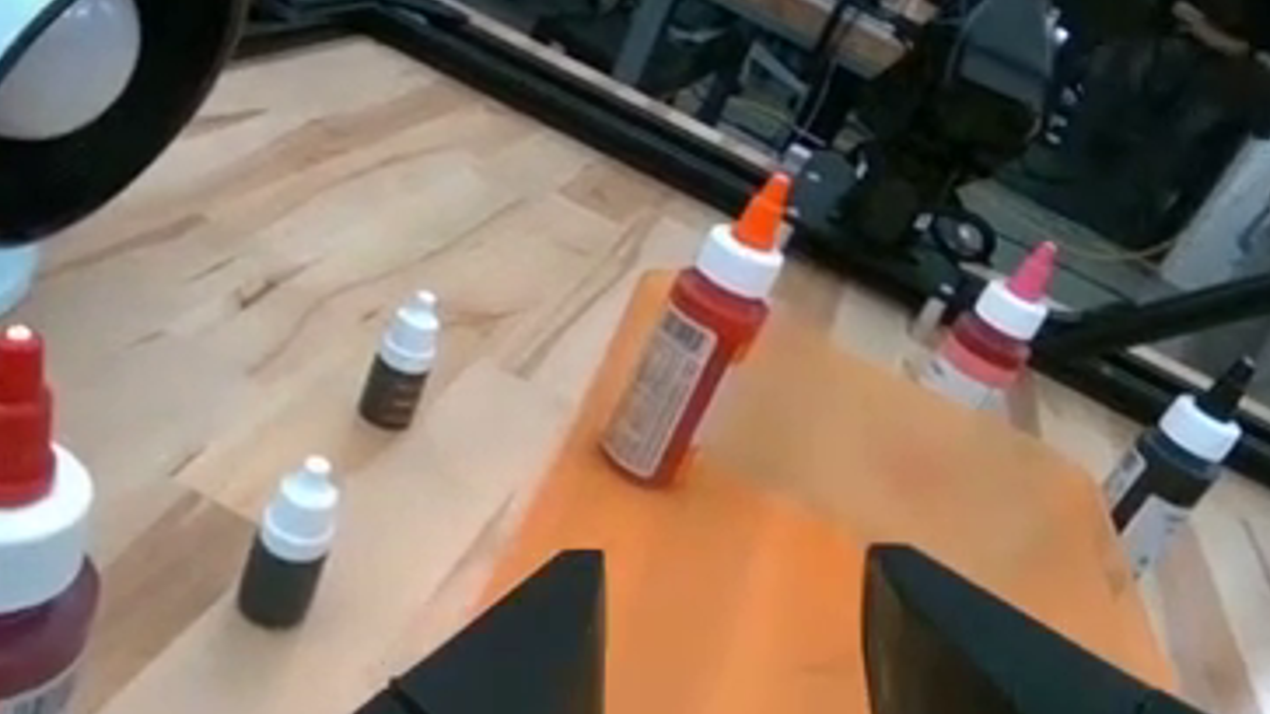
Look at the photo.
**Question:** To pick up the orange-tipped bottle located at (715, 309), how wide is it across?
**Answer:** 3.0 cm

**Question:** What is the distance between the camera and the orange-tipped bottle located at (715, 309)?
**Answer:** 38.9 cm

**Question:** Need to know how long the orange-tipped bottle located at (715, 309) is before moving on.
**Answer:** 12.1 cm

